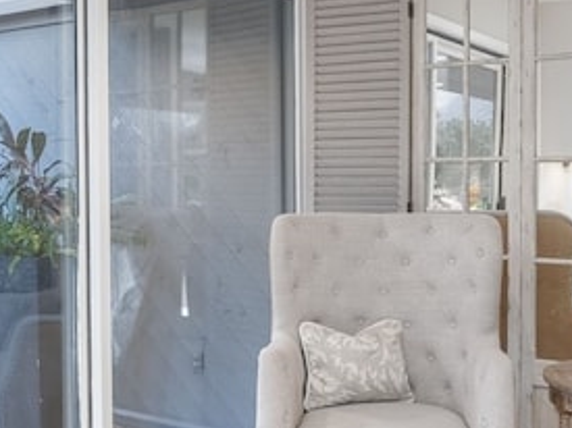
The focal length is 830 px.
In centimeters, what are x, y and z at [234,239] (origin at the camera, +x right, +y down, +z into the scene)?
(-22, 10, 340)

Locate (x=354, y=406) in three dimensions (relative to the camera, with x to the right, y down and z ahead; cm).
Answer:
(22, 62, 276)

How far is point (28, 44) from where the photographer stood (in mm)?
2443

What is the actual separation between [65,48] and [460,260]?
151 cm

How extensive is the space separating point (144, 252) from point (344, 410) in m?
0.88

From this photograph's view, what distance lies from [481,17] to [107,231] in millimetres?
1670

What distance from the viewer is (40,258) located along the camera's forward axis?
2536 millimetres

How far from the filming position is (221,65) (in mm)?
3275

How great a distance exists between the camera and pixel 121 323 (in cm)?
286

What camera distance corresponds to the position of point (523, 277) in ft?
10.5

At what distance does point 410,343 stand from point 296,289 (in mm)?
439

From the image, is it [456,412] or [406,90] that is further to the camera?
[406,90]

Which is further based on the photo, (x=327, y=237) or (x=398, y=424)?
(x=327, y=237)

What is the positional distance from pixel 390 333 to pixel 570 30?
1.28 m

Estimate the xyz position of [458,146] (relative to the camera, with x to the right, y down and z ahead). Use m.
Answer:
(0.68, -0.27, 3.34)

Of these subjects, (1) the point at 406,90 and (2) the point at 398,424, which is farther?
(1) the point at 406,90

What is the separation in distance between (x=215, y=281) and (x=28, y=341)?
953 millimetres

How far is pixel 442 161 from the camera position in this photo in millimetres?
3368

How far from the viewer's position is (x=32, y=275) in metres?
2.51

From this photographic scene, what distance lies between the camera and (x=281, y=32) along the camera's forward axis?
359 centimetres

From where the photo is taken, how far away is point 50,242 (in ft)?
8.40
